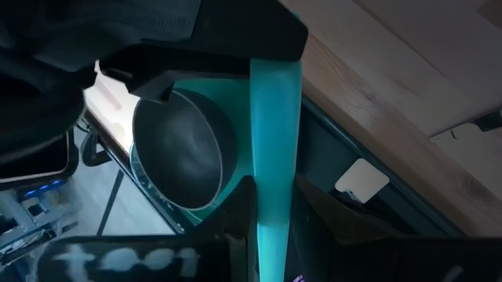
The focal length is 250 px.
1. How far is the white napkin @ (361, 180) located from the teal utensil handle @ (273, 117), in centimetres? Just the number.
20.2
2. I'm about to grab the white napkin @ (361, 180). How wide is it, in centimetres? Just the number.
3.7
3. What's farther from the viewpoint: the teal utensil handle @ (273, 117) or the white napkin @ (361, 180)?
white napkin
